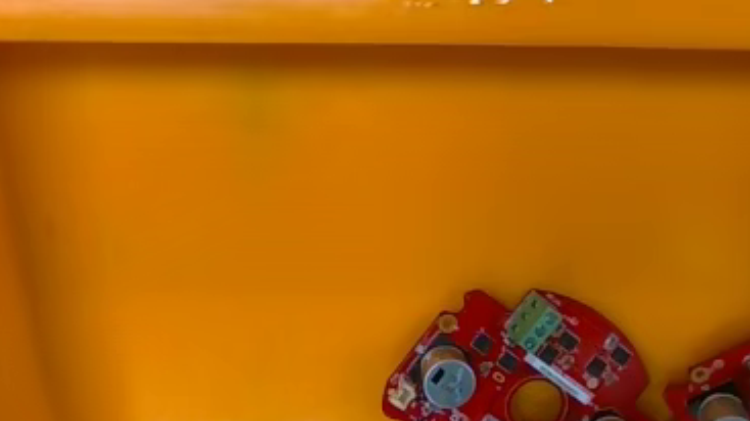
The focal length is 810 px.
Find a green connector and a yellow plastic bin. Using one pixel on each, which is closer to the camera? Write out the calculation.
Green connector: at (534, 319), depth ≈ 25.8 cm
Yellow plastic bin: at (691, 11), depth ≈ 17.1 cm
Compare the depths: 17.1 < 25.8
Closer to the camera: yellow plastic bin
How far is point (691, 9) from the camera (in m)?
0.171
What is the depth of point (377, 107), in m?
0.239
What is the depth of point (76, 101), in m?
0.237
